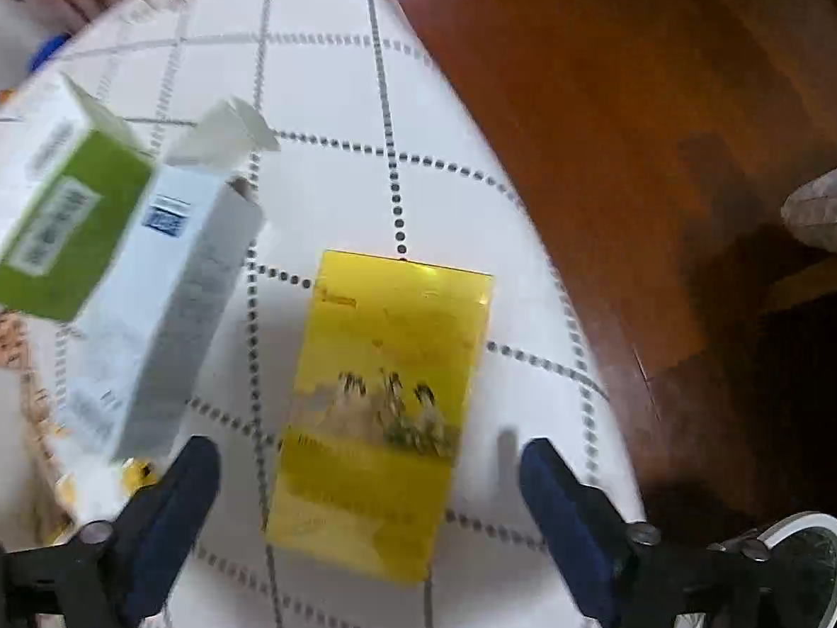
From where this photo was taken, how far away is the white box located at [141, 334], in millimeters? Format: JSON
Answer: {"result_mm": 127}
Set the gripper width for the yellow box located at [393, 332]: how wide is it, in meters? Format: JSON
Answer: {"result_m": 0.053}
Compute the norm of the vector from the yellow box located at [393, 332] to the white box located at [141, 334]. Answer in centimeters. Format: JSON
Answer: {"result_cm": 8.0}
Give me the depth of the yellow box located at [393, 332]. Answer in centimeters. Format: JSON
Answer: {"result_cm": 13.2}
